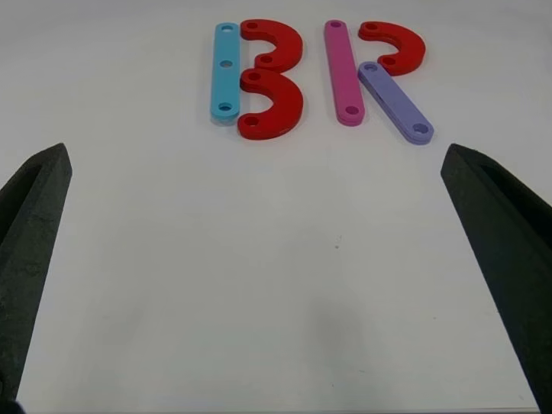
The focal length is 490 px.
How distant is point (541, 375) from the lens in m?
0.090

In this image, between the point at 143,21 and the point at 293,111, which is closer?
the point at 293,111

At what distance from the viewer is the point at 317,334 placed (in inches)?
9.36

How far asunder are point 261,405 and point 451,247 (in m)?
0.132

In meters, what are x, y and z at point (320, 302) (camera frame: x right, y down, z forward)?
(0.021, 0.046, 0.248)

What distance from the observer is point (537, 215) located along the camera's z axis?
0.324 ft

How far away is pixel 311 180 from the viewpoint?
0.986 feet

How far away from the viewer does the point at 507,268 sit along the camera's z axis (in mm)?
99

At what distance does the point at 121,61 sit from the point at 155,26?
5.8 cm

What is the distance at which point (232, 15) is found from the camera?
0.424 m

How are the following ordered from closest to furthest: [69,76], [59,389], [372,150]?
1. [59,389]
2. [372,150]
3. [69,76]

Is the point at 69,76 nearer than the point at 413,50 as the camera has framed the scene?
Yes

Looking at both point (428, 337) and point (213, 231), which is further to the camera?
point (213, 231)

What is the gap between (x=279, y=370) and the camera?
0.226 metres

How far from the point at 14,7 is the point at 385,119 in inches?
13.81

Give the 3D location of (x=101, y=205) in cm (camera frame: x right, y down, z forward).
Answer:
(-10.2, -0.1, 27.8)

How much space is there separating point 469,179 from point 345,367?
14.0 centimetres

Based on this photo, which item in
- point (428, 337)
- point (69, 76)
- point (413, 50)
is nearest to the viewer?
point (428, 337)

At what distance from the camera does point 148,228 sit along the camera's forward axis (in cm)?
27.0

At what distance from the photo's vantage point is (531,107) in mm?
357

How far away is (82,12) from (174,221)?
26.3 cm

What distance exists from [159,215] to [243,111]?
10.5cm

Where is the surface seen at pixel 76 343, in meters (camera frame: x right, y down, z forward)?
(-0.094, 0.064, 0.225)
